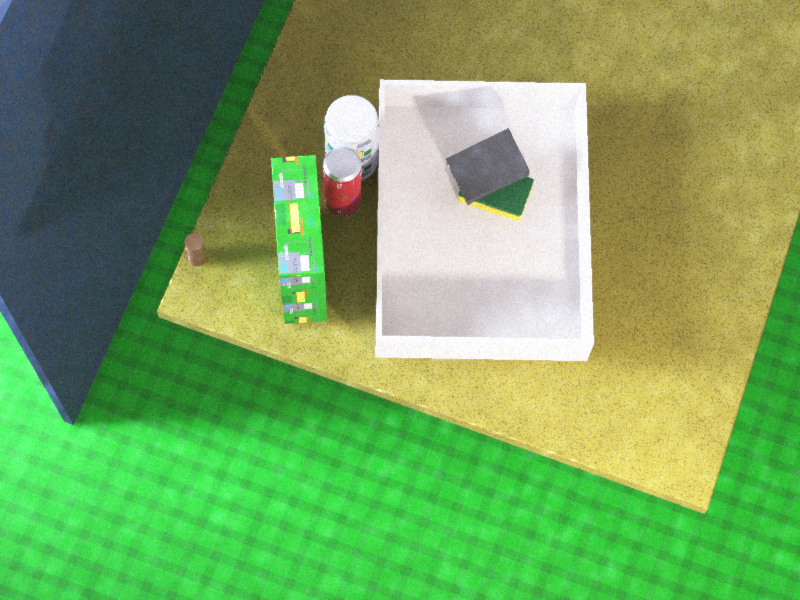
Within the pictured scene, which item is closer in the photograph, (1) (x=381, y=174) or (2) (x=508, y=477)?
(1) (x=381, y=174)

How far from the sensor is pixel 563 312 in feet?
8.153

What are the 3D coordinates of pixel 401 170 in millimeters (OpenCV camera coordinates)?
(2, -191, 2554)

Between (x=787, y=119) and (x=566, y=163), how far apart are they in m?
0.344

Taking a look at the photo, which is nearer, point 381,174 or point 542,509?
point 381,174

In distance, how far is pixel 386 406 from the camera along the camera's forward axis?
3.392 metres

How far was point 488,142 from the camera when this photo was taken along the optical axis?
2.472 meters

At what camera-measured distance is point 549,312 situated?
248.4 cm

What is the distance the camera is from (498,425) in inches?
95.63

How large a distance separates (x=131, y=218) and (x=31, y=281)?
1.591 ft

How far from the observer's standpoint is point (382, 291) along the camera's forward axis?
248.9 centimetres

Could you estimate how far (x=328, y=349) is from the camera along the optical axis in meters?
2.461

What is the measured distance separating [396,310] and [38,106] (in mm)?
606

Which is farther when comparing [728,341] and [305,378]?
[305,378]

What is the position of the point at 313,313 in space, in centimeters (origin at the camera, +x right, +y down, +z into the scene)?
(-12.2, 1.9, 243.9)

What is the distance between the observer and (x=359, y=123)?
2.425 m

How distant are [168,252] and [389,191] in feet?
3.449
